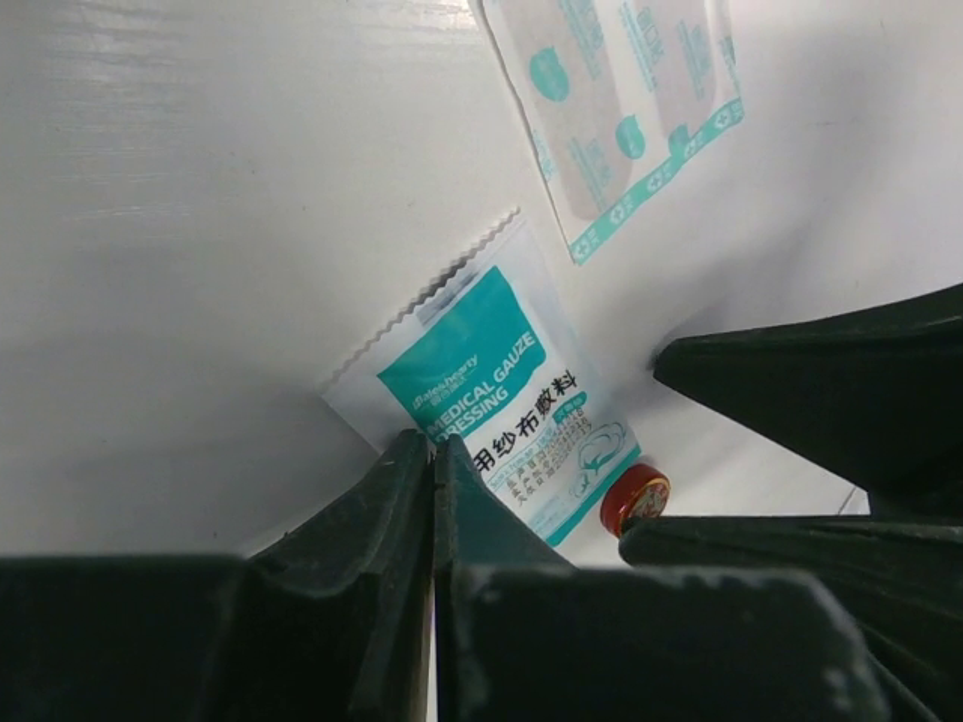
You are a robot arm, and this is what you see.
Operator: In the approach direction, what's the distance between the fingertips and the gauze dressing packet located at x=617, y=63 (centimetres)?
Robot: 6.2
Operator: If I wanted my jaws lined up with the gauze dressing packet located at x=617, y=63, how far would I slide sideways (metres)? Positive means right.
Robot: +0.040
